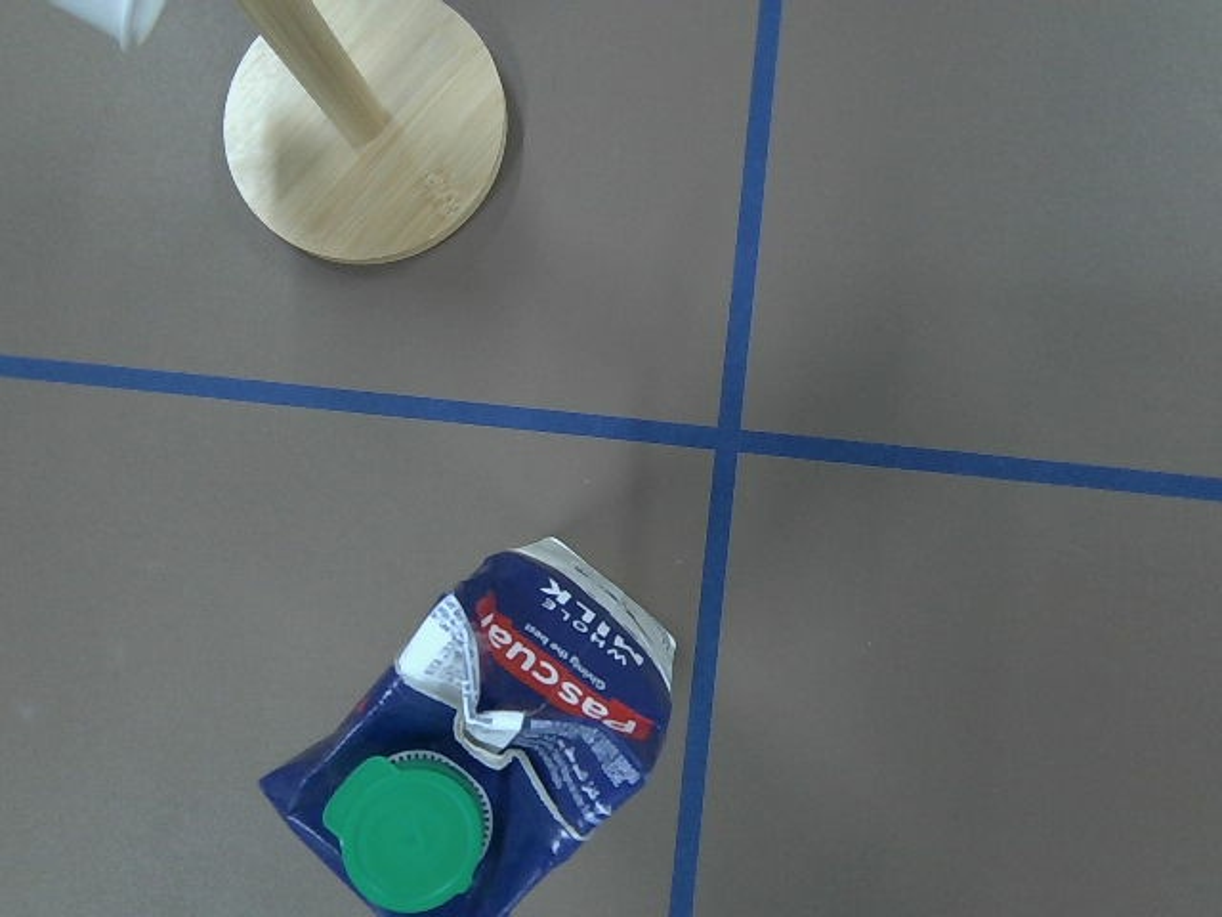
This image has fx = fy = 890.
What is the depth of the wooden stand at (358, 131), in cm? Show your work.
Actual span ≈ 12.6 cm
Edges: (224, 131), (505, 131)
Apparent span = 505 − 224 = 281 px
Distance from the camera = focal length × actual span ÷ apparent span = 890 × 12.6 ÷ 281 = 39.9 cm
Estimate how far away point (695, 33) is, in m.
0.400
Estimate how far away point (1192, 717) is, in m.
0.371
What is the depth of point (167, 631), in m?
0.396
